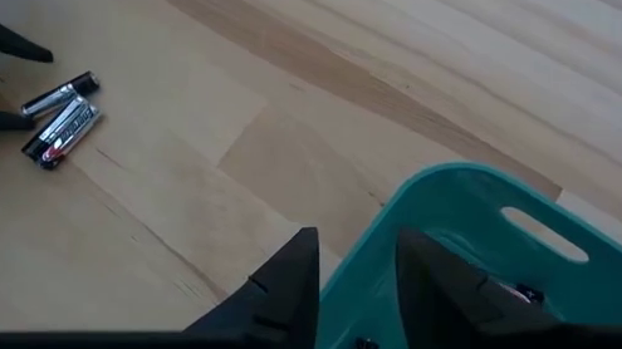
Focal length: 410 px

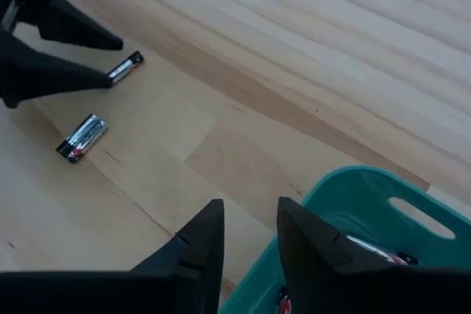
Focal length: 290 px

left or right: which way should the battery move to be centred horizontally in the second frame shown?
right

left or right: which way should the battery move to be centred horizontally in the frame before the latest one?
right

